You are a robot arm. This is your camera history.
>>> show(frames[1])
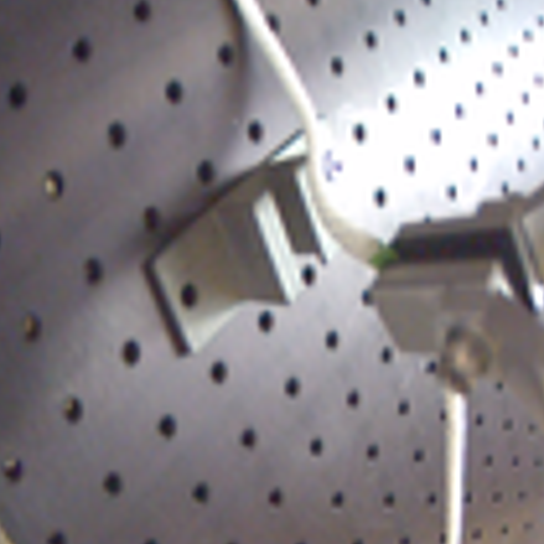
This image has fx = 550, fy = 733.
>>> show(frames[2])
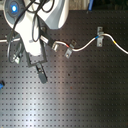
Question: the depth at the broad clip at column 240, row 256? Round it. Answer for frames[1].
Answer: Around 19 cm.

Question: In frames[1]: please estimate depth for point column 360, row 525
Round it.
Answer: It's 24 cm away.

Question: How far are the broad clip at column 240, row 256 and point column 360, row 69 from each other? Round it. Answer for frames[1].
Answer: Roughly 9 cm.

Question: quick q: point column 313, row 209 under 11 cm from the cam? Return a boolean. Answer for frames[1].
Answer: False

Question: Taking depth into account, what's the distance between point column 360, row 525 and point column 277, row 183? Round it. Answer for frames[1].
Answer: About 13 cm apart.

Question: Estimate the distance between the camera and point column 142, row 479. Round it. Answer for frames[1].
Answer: 18 cm, roughly.

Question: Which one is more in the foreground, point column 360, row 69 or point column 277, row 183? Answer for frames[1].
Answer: Point column 277, row 183, by the look of it.

